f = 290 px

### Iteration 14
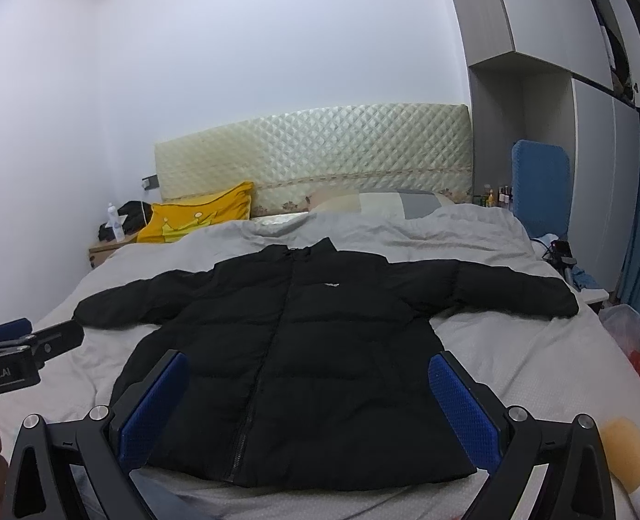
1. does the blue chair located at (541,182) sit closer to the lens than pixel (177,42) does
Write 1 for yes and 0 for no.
1
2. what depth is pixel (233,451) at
approximately 22.8 centimetres

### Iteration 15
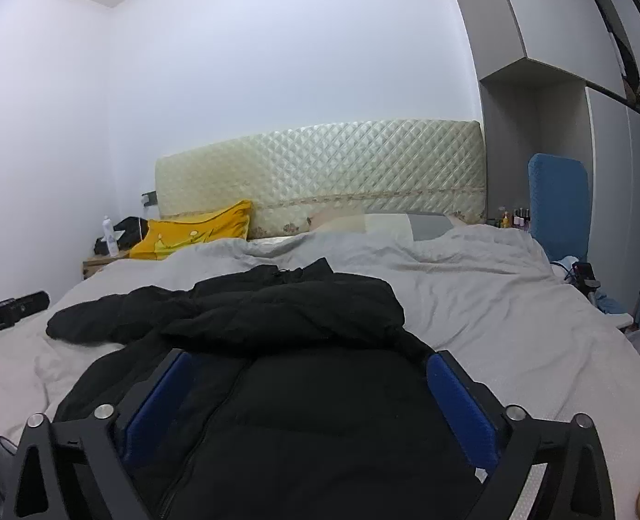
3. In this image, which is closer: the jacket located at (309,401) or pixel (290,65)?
the jacket located at (309,401)
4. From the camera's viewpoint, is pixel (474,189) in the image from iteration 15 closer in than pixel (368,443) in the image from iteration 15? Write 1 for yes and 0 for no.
0
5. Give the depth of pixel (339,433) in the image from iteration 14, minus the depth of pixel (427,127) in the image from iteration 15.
-84.6 centimetres
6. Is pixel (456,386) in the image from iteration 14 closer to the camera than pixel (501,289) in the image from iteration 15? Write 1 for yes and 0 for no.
1
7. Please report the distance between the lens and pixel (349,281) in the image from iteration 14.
approximately 60.9 centimetres
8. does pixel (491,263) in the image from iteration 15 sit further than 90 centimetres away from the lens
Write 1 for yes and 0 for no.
0
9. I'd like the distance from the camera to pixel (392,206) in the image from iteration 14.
approximately 107.2 centimetres
